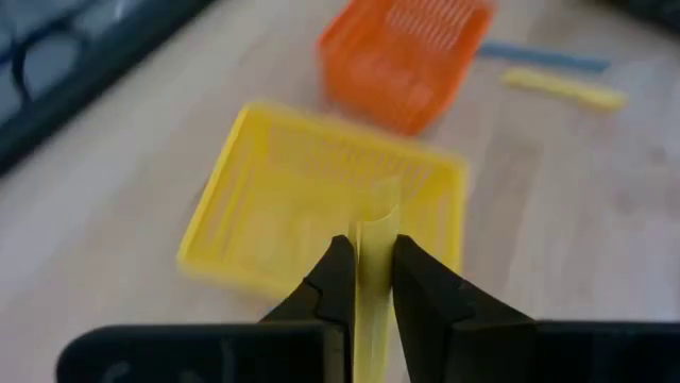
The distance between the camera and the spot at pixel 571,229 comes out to 290 mm.
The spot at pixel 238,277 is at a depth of 181 mm.
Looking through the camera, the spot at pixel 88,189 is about 243 mm away.
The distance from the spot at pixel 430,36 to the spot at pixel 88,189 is 335 mm.
